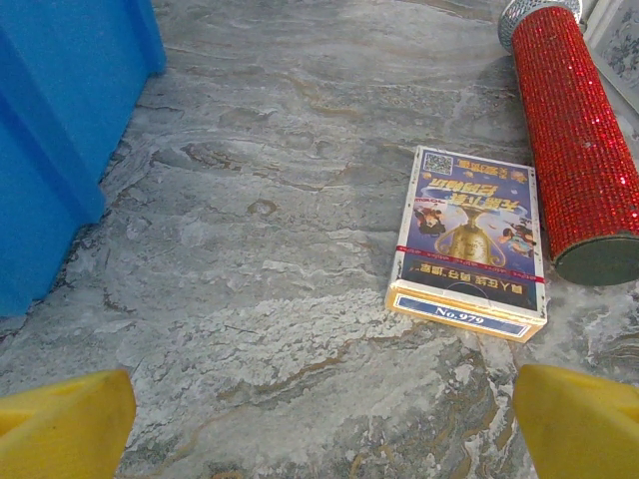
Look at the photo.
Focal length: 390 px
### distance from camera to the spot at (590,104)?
Approx. 19.3 cm.

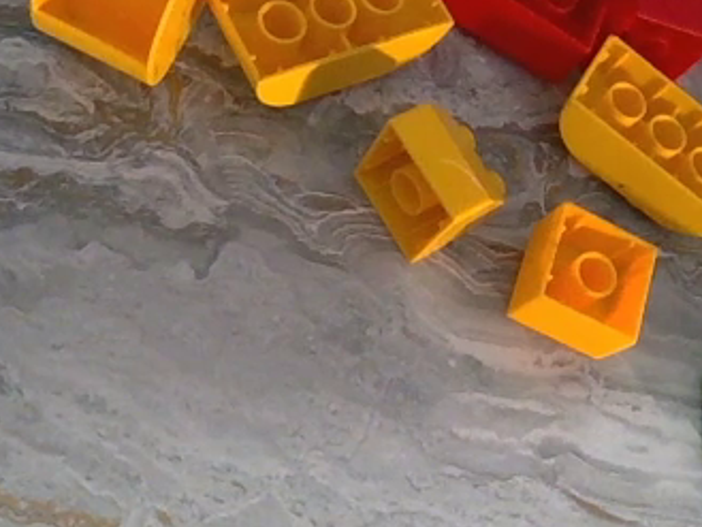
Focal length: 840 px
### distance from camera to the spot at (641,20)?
Approx. 26.0 cm.

